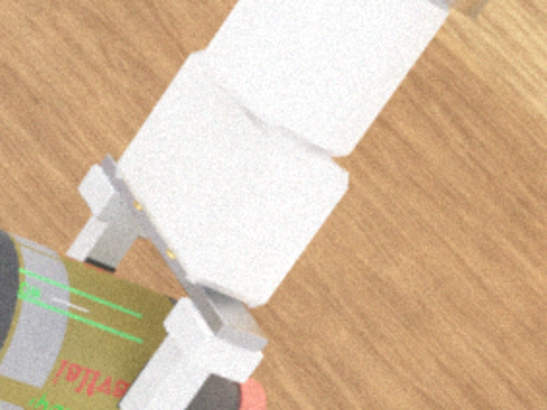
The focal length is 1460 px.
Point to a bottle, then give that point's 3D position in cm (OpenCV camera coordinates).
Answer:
(39, 347), at (-7.9, 4.8, 49.4)

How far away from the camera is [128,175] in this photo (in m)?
0.545

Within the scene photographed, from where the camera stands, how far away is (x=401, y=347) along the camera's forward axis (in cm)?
175.2

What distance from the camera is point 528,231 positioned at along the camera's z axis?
5.897 ft

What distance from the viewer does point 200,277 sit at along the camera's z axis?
1.632 ft

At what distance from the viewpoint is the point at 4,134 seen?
1.854 metres
